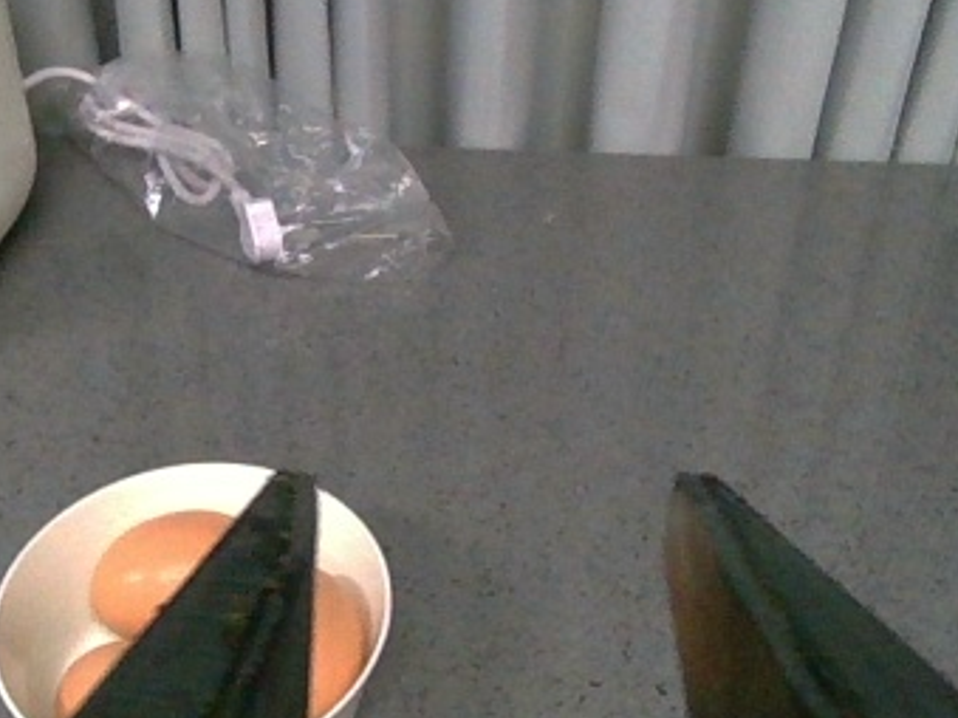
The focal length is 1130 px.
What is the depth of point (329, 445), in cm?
47.3
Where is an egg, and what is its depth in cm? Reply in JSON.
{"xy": [142, 569], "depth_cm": 36.2}
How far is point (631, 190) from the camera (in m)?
0.681
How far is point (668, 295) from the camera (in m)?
0.580
